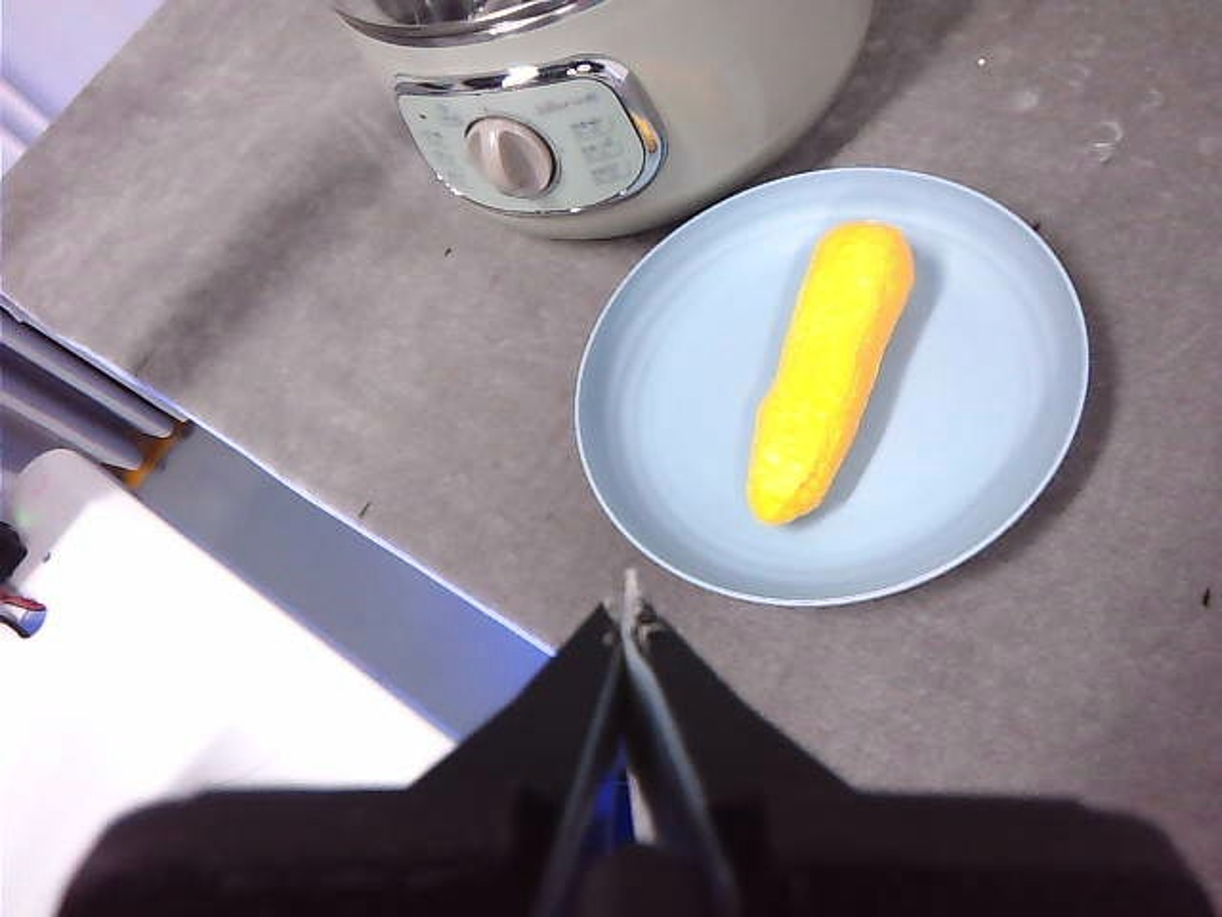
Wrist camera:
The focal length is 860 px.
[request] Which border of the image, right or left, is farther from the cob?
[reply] Left.
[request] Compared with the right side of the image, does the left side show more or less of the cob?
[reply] Less.
